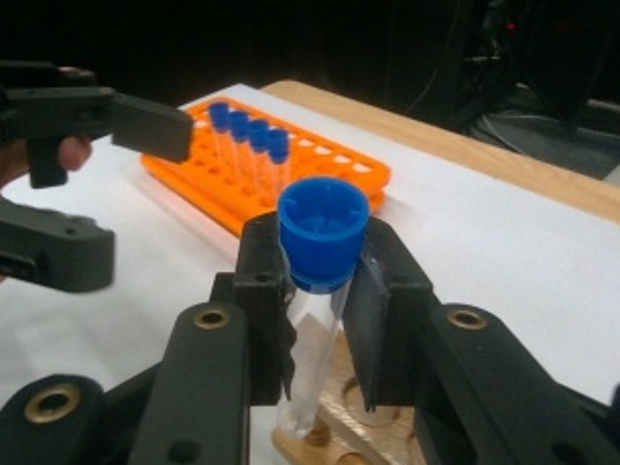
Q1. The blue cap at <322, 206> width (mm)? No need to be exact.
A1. 12

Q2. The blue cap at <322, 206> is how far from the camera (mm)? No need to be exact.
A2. 71

